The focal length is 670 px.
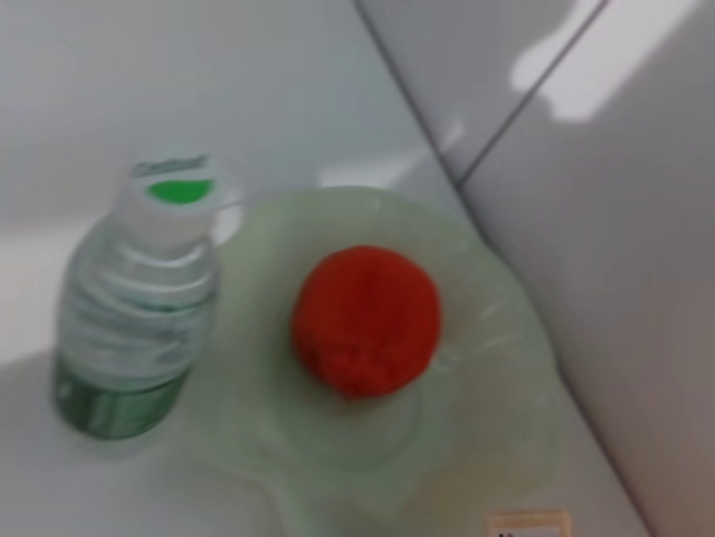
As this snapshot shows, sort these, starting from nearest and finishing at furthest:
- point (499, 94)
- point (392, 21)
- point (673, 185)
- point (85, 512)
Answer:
point (85, 512), point (673, 185), point (499, 94), point (392, 21)

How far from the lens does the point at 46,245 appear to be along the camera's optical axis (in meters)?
0.376

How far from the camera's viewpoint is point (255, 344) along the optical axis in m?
0.385

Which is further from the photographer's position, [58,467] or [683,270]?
[683,270]

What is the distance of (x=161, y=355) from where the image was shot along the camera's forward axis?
0.841ft

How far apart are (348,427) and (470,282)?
0.379 ft

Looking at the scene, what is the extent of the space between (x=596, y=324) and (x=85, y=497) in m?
0.314

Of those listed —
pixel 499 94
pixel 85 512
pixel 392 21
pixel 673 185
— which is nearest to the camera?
pixel 85 512

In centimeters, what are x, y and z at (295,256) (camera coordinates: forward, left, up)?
(40.1, 4.1, 0.8)

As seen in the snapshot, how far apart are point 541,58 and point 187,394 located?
0.309 m

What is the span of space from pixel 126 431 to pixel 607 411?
11.81 inches

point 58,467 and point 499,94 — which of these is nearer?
point 58,467

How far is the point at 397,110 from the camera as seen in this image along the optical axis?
0.551m

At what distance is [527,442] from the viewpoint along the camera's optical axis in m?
0.409

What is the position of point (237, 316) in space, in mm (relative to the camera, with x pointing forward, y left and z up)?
(387, 73, -26)

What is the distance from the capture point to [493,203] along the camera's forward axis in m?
0.507

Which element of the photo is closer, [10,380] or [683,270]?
[10,380]

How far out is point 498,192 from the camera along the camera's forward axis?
1.644ft

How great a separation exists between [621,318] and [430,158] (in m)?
0.195

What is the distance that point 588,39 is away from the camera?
41.9 cm

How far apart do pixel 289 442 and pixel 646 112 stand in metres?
0.274

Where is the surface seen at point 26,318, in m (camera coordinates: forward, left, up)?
(0.351, 0.174, -0.025)

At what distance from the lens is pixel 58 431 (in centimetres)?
32.8
